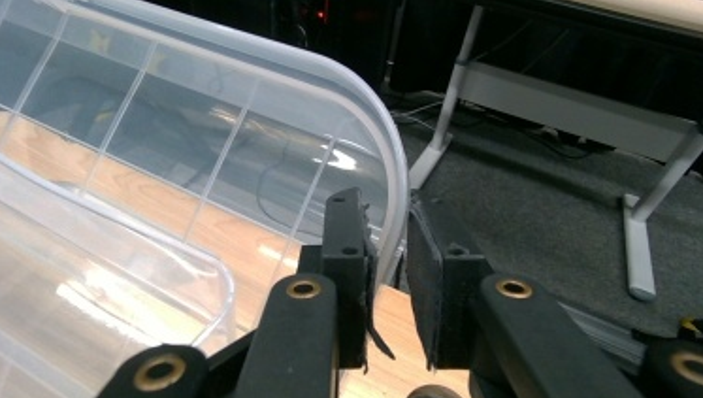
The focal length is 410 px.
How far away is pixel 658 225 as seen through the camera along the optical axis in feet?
4.765

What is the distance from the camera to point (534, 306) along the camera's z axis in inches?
2.60

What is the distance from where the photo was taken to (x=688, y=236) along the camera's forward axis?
143.1 cm

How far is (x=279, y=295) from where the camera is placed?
7.0 centimetres

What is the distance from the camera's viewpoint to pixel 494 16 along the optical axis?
56.42 inches

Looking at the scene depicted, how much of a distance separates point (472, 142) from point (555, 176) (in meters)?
0.349

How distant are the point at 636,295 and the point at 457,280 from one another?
55.96 inches

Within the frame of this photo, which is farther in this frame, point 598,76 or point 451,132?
point 451,132

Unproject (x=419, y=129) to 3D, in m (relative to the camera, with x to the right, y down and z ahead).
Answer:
(0.287, -0.296, 1.738)

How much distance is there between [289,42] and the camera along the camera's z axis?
1607 millimetres

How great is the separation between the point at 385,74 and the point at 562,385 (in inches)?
70.99

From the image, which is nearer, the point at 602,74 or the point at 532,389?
the point at 532,389

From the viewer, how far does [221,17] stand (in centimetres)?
136.6

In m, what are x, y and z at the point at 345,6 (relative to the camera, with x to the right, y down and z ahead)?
(-0.024, -0.807, 1.705)

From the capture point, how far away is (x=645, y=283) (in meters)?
1.211

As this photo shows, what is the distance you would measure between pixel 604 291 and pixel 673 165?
466mm

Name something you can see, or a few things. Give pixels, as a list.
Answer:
- lid (187,127)

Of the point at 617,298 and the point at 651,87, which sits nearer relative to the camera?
the point at 617,298
